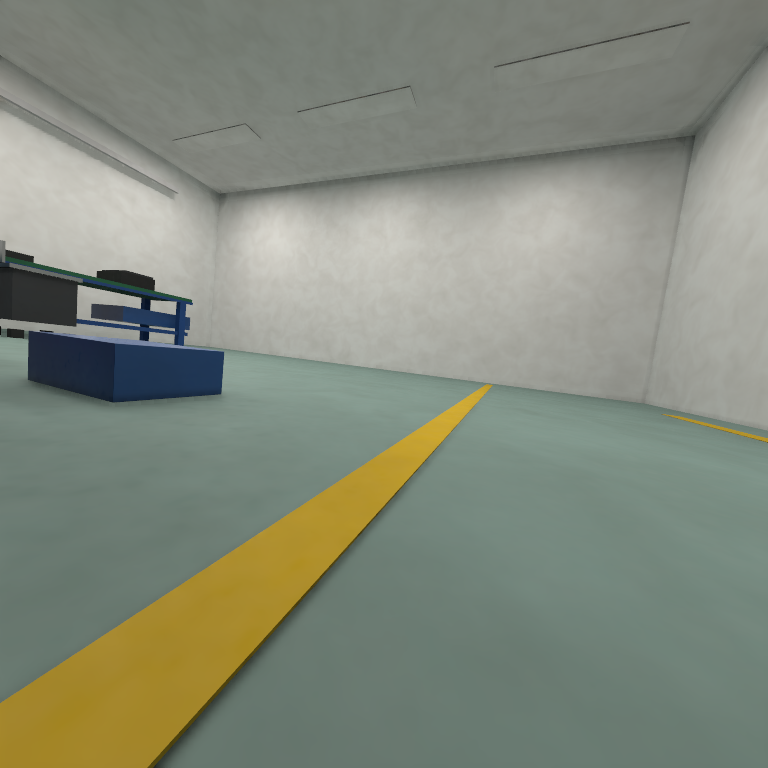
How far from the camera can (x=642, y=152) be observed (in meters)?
4.673

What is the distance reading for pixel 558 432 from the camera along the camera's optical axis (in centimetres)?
129.7

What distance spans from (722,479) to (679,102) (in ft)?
19.118

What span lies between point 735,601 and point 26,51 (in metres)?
8.473

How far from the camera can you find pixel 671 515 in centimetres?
56.3

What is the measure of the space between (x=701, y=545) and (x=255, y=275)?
28.003ft

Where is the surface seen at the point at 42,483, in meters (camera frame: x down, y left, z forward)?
(0.139, 0.476, 0.422)

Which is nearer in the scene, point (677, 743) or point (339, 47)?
point (677, 743)

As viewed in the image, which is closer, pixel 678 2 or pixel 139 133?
pixel 678 2

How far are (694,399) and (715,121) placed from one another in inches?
146.74

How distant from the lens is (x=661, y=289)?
4646mm

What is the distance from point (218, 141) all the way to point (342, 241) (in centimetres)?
285.2

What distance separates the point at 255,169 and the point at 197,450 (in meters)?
8.085

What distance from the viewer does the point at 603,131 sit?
456.5cm

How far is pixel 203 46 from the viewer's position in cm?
396.3

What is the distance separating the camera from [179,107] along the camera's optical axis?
199.79 inches

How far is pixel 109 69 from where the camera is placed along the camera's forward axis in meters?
4.486

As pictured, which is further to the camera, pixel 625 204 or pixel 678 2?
pixel 625 204

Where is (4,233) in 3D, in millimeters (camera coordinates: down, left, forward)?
(-2349, 5922, 4724)

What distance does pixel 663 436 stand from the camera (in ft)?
5.030

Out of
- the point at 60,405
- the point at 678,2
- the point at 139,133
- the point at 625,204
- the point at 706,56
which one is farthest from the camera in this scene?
the point at 139,133

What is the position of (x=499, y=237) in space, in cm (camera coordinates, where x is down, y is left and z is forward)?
(-264.5, -208.5, 546.4)

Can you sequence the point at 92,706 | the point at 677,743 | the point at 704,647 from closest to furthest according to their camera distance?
the point at 92,706, the point at 677,743, the point at 704,647
